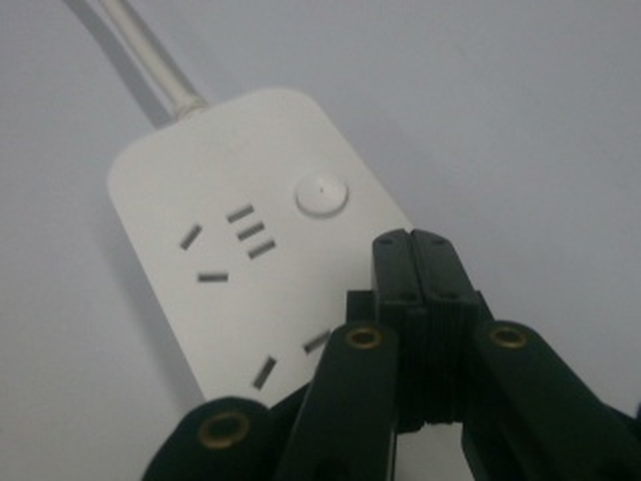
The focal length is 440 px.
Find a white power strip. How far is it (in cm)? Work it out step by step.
Position in the image: (239, 241)
Edge pixels: (155, 295), (381, 188)
Size in pixels = √((381 − 155)² + (295 − 188)²) = 250 px
Actual size ≈ 6.7 cm
Distance from the camera = focal length × actual size ÷ size in pixels = 440 × 6.7 ÷ 250 = 11.8 cm
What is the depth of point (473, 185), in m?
0.168
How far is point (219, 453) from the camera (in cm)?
5.1
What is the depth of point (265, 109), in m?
0.138
